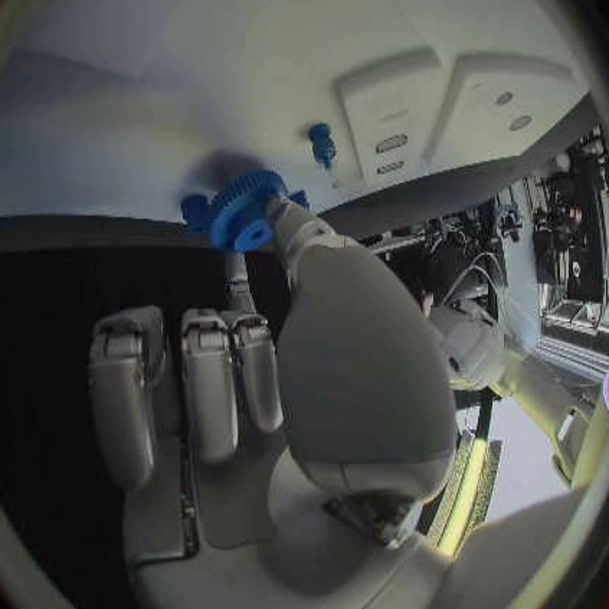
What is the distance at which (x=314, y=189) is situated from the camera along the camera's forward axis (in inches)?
7.09

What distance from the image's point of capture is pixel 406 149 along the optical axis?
11.9 centimetres

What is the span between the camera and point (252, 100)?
0.217 ft

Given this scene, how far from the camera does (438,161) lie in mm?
148

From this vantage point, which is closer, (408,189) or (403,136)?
(403,136)

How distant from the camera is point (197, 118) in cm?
6.4

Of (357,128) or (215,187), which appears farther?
(215,187)

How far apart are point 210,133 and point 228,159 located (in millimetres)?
25

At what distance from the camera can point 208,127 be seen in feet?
0.23

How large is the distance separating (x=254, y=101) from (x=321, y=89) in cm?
3.3

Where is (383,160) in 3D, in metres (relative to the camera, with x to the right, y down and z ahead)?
(0.065, -0.090, 0.131)

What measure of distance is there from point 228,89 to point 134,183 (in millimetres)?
78

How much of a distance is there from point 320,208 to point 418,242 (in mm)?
1387

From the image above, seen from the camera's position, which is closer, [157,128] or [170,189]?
[157,128]

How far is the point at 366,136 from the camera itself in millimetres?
100

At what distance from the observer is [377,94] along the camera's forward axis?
0.07 m

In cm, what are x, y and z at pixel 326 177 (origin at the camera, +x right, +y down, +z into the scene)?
(2.1, -9.2, 16.2)

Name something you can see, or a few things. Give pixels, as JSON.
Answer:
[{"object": "board", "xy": [163, 91]}, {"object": "gear", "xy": [241, 212]}]
